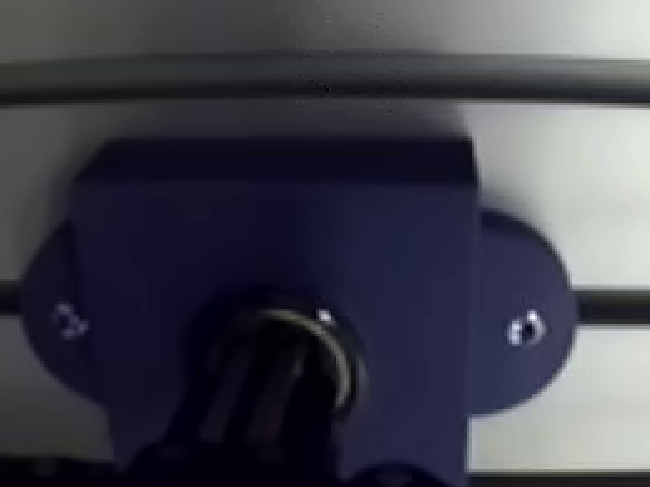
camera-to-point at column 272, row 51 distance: 18.3 centimetres
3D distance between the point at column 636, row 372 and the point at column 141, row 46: 12.8 centimetres
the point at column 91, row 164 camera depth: 18.2 centimetres
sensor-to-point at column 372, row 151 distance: 18.2 centimetres
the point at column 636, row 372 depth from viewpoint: 20.7 centimetres
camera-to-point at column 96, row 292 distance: 18.2 centimetres
